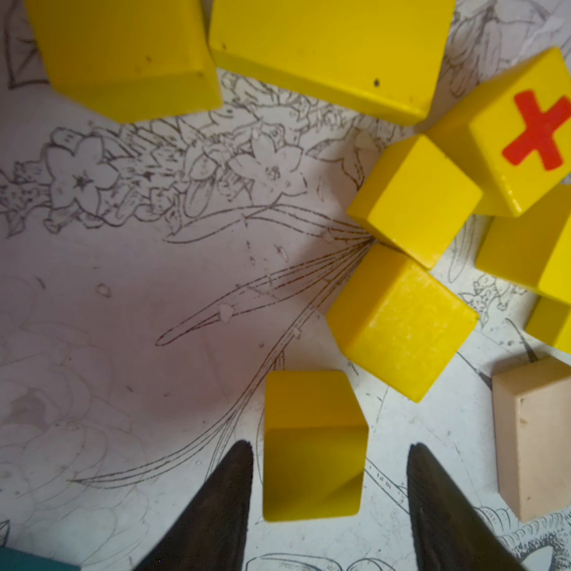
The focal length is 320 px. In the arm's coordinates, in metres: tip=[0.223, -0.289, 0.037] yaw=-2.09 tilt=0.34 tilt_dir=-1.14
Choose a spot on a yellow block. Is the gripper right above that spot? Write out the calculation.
Yellow block: pixel (314, 455)
Spot straight below the gripper: (332, 461)
Error right in the image: about -0.006 m
Error up in the image: about 0.005 m
Image right, in the arm's axes = (cos(yaw), sin(yaw)) = (cos(-2.09), sin(-2.09)) = (-0.496, -0.868)
Image up, in the arm's axes = (-sin(yaw), cos(yaw)) = (0.868, -0.496)
Move = error right * image right + error up * image up = -0.006 * (-0.496, -0.868) + 0.005 * (0.868, -0.496) = (0.007, 0.003) m
Goal = tip + move = (0.223, -0.289) + (0.007, 0.003) = (0.230, -0.286) m
Length of the move = sqrt(0.007^2 + 0.003^2) = 0.008 m
Lined up (within 0.02 m)? 0.008 < 0.02, so yes
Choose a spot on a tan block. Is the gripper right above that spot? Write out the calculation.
Tan block: pixel (536, 391)
Spot straight below the gripper: (332, 461)
Error right in the image: about 0.080 m
Error up in the image: about 0.007 m
Image right, in the arm's axes = (cos(yaw), sin(yaw)) = (cos(-2.09), sin(-2.09)) = (-0.496, -0.868)
Image up, in the arm's axes = (-sin(yaw), cos(yaw)) = (0.868, -0.496)
Move = error right * image right + error up * image up = 0.080 * (-0.496, -0.868) + 0.007 * (0.868, -0.496) = (-0.034, -0.073) m
Goal = tip + move = (0.223, -0.289) + (-0.034, -0.073) = (0.189, -0.362) m
Length of the move = sqrt((-0.034)^2 + (-0.073)^2) = 0.081 m
Lined up (within 0.02 m)? 0.081 >= 0.02, so no
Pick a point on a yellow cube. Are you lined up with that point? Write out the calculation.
Yellow cube: pixel (517, 135)
Spot straight below the gripper: (332, 461)
Error right in the image: about 0.047 m
Error up in the image: about 0.087 m
Image right, in the arm's axes = (cos(yaw), sin(yaw)) = (cos(-2.09), sin(-2.09)) = (-0.496, -0.868)
Image up, in the arm's axes = (-sin(yaw), cos(yaw)) = (0.868, -0.496)
Move = error right * image right + error up * image up = 0.047 * (-0.496, -0.868) + 0.087 * (0.868, -0.496) = (0.052, -0.084) m
Goal = tip + move = (0.223, -0.289) + (0.052, -0.084) = (0.275, -0.373) m
Length of the move = sqrt(0.052^2 + (-0.084)^2) = 0.099 m
Lined up (within 0.02 m)? 0.099 >= 0.02, so no
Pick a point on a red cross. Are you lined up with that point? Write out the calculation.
Red cross: pixel (543, 123)
Spot straight below the gripper: (332, 461)
Error right in the image: about 0.054 m
Error up in the image: about 0.089 m
Image right, in the arm's axes = (cos(yaw), sin(yaw)) = (cos(-2.09), sin(-2.09)) = (-0.496, -0.868)
Image up, in the arm's axes = (-sin(yaw), cos(yaw)) = (0.868, -0.496)
Move = error right * image right + error up * image up = 0.054 * (-0.496, -0.868) + 0.089 * (0.868, -0.496) = (0.050, -0.091) m
Goal = tip + move = (0.223, -0.289) + (0.050, -0.091) = (0.273, -0.380) m
Length of the move = sqrt(0.050^2 + (-0.091)^2) = 0.104 m
Lined up (within 0.02 m)? 0.104 >= 0.02, so no
